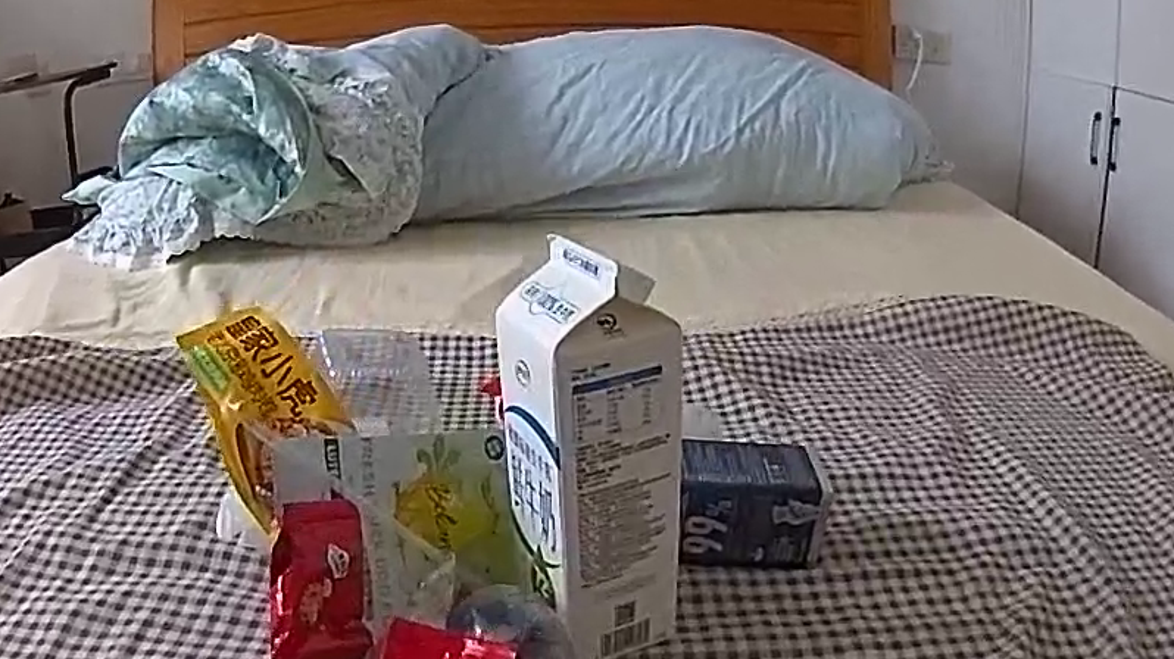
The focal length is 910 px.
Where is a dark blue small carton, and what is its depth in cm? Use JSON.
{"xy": [749, 505], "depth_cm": 54.0}
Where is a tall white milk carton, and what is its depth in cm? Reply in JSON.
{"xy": [595, 461], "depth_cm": 43.2}
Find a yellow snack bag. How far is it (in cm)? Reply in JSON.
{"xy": [256, 402], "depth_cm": 51.7}
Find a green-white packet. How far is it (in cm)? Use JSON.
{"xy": [447, 519], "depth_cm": 51.1}
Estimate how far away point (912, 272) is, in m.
1.087
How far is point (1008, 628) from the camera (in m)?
0.469
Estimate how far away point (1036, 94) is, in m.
1.842
